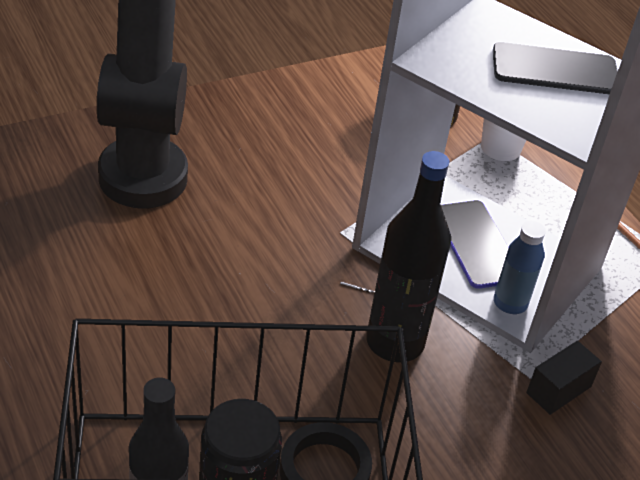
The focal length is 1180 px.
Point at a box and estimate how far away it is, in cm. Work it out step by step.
Position in the image: (563, 377)
Endpoints: (532, 398), (594, 355)
Size in the image = √((594 - 532)² + (398 - 355)²) = 75 px
Real size ≈ 9.1 cm
Distance from the camera = focal length · real size / size in the image = 1180 · 9.1 / 75 = 143.2 cm
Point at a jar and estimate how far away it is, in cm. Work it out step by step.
Position in the image: (240, 442)
Endpoints: (201, 439), (281, 439)
Size in the image = 281 - 201 = 80 px
Real size ≈ 8.2 cm
Distance from the camera = focal length · real size / size in the image = 1180 · 8.2 / 80 = 121.0 cm
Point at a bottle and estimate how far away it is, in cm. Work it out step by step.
Position in the image: (521, 269)
Endpoints: (504, 261), (539, 273)
Size in the image = √((539 - 504)² + (273 - 261)²) = 37 px
Real size ≈ 4.6 cm
Distance from the camera = focal length · real size / size in the image = 1180 · 4.6 / 37 = 146.7 cm
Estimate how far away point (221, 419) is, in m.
1.217
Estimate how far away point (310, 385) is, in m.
1.430
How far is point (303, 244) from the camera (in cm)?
160.1
